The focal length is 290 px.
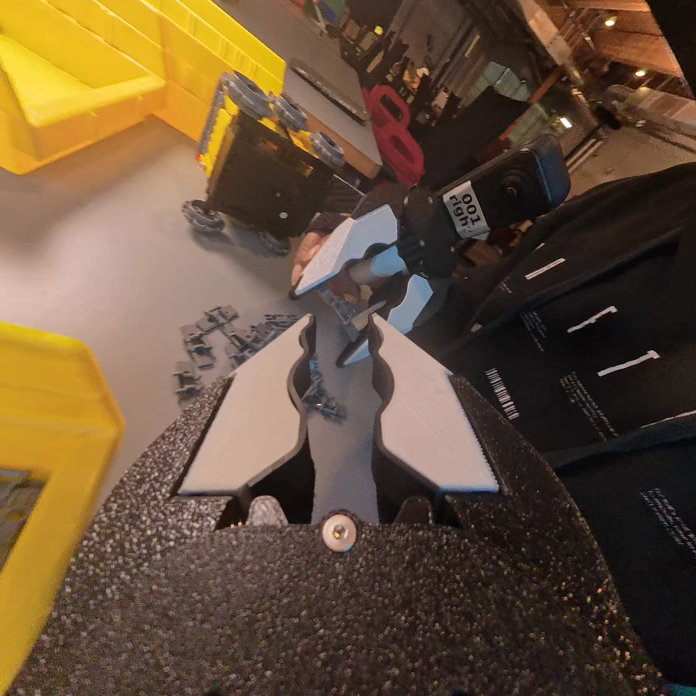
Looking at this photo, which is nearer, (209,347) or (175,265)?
(209,347)

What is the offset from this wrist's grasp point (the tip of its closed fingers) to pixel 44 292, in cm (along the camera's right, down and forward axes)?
(-19.7, -2.2, 3.7)

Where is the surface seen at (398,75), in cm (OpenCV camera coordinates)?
(70.7, -378.7, 405.4)

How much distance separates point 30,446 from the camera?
0.126 metres

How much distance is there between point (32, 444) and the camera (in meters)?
0.125

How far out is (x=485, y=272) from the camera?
369 mm

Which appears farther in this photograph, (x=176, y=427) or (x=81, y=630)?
(x=176, y=427)

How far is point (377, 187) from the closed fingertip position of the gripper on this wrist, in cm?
11.0

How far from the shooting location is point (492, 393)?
27.2cm

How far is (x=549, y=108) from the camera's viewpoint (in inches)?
193.46

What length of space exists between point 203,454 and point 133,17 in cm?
45.2

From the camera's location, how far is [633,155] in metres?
4.363

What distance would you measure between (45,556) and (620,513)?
0.287 meters

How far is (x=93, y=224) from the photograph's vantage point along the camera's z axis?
0.237 metres

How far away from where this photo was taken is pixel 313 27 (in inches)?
92.24

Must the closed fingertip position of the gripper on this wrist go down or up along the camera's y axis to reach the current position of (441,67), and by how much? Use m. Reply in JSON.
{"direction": "up", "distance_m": 4.119}

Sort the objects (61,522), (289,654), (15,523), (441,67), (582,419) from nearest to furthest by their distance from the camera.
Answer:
1. (289,654)
2. (61,522)
3. (15,523)
4. (582,419)
5. (441,67)

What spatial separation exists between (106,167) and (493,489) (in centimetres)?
39.4

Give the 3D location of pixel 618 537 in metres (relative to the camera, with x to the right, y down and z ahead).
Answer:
(0.166, 0.117, 0.179)

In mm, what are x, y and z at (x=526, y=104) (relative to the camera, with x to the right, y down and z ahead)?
(510, -694, 832)

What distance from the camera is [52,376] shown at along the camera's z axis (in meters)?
0.099

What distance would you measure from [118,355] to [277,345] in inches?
5.96

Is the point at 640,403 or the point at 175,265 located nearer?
the point at 640,403

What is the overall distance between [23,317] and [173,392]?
0.094 metres

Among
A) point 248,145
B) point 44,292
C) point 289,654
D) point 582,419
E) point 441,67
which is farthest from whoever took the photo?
point 441,67

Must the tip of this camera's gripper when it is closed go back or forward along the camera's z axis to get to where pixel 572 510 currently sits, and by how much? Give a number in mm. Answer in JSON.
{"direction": "back", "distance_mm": 93}

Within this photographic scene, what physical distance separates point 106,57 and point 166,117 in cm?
6.7
